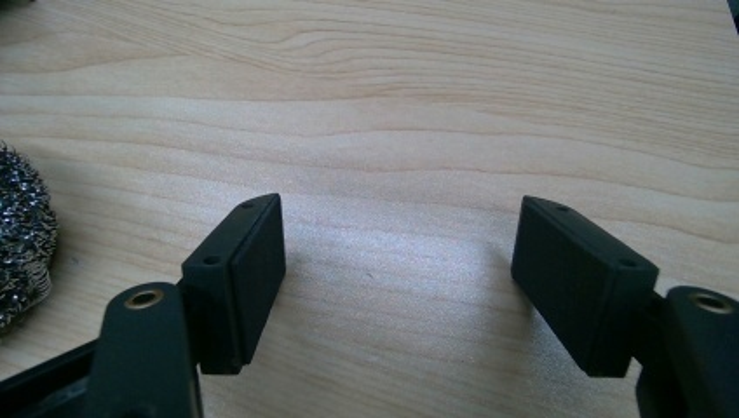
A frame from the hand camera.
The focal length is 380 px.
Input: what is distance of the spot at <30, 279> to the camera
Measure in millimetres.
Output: 91 millimetres.
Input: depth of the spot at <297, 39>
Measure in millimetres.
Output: Depth: 151 millimetres.
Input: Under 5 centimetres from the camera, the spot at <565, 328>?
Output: Nope
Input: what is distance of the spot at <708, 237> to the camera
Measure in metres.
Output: Roughly 0.111 metres.
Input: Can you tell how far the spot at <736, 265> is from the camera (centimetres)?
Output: Its depth is about 10.7 centimetres.
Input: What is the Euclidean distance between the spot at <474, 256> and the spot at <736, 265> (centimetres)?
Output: Somewhere around 7.4 centimetres.
